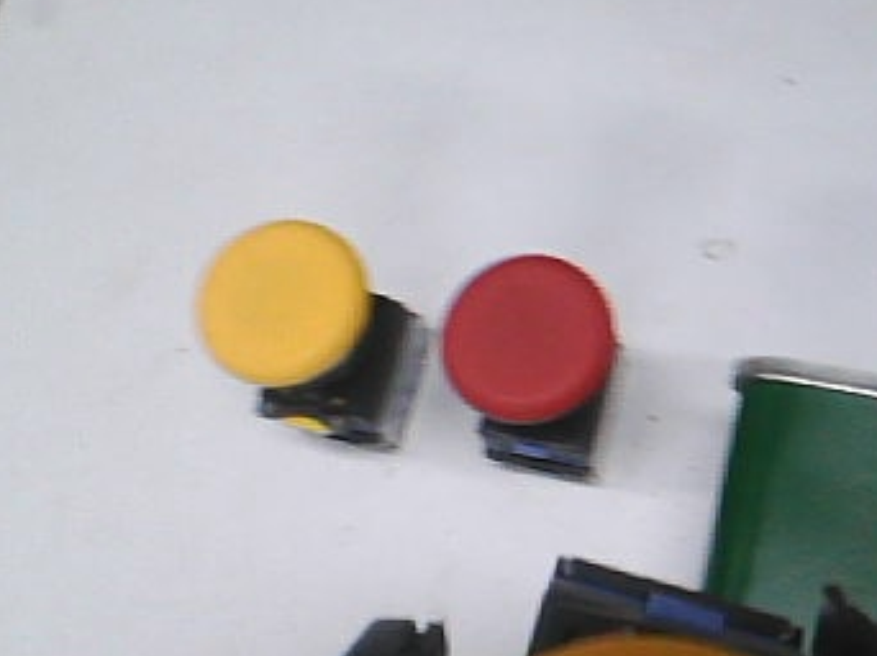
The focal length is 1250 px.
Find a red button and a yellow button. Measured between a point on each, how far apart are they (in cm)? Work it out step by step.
Red button: at (532, 324), depth ≈ 27.5 cm
Yellow button: at (285, 303), depth ≈ 28.1 cm
Difference in the image plane ≈ 5.6 cm
Depth difference = 28.1 - 27.5 = 0.6 cm
Straight-line distance = √(difference in the image plane² + depth difference²) = √(5.6² + 0.6²) = 5.6 cm
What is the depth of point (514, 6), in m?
0.375
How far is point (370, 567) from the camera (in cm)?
33.6
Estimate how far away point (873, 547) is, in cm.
25.9
